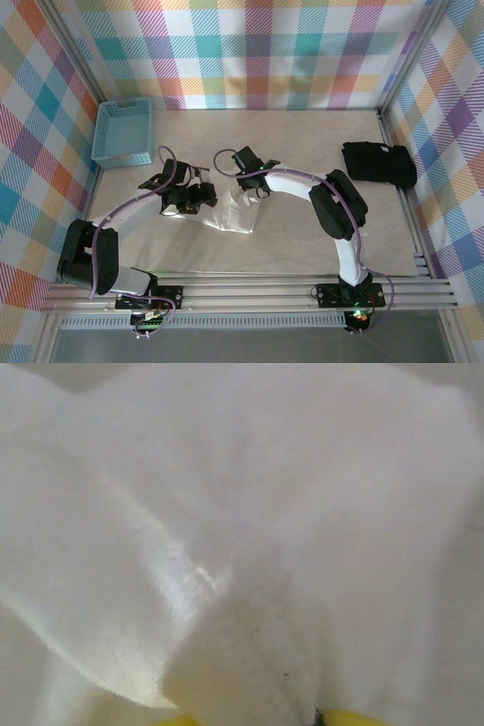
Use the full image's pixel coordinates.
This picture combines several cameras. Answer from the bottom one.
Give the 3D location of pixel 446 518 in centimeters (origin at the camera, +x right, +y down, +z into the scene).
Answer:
(4.8, -0.6, 13.4)

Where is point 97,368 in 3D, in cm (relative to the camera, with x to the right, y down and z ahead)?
(-3.4, -4.2, 13.6)

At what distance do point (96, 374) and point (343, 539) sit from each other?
0.069 meters

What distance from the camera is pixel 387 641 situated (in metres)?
0.129

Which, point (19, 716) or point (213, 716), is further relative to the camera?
point (19, 716)

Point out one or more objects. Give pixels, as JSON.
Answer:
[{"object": "white cloth", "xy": [266, 611]}]

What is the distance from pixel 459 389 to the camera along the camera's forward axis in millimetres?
137

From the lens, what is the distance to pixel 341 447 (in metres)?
0.133

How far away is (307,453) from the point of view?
13.2 centimetres

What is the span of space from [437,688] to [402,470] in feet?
0.165

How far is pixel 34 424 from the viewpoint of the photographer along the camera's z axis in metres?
0.132

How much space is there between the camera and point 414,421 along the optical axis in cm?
13.6

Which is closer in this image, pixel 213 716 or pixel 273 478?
pixel 213 716

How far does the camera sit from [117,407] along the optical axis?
13.3 centimetres

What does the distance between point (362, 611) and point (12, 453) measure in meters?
0.086

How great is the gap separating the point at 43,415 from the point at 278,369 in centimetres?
5.5

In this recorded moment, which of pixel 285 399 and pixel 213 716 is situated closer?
pixel 213 716

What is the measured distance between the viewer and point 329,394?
0.135m
